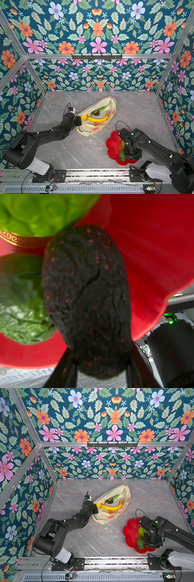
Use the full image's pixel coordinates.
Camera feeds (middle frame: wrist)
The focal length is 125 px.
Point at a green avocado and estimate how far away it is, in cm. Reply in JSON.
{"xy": [14, 300], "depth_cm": 7.5}
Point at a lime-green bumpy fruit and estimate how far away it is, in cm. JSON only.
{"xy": [14, 195], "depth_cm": 4.7}
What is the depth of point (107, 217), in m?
0.099
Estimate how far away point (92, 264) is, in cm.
6.6
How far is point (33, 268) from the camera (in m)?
0.083
